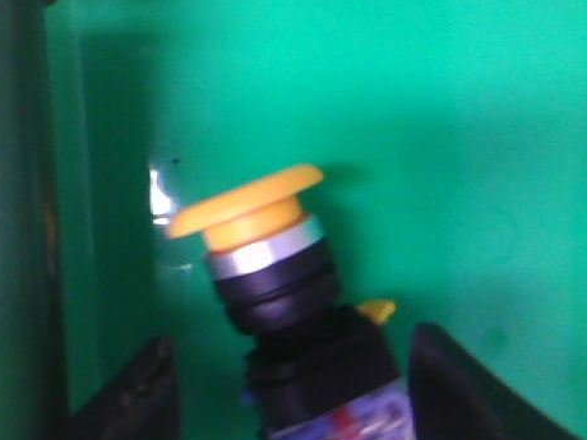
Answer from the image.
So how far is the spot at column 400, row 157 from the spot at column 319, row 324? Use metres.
0.06

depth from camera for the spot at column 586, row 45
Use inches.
7

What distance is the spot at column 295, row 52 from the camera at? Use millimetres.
168

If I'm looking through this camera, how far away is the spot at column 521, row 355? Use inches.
7

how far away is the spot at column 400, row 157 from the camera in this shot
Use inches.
7

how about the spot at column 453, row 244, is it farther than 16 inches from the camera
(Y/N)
N

